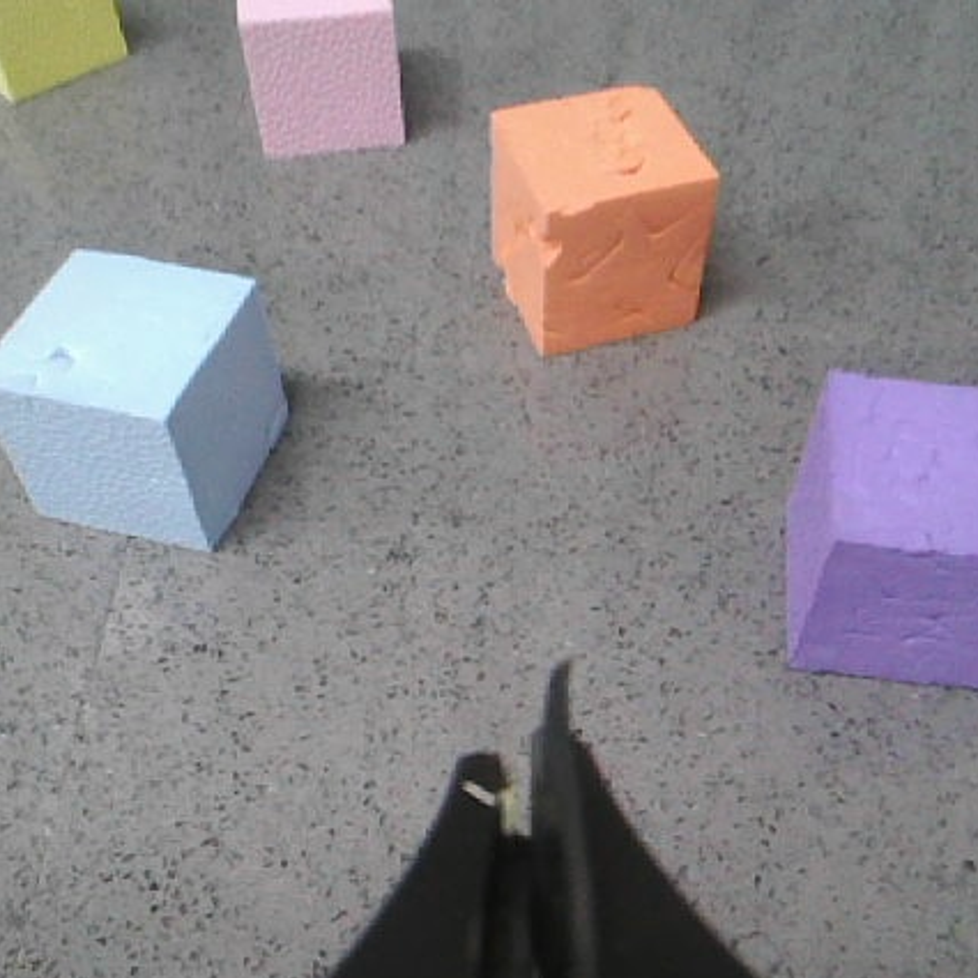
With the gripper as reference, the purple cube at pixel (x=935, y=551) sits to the right.
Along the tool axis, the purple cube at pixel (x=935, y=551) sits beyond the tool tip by 6 in.
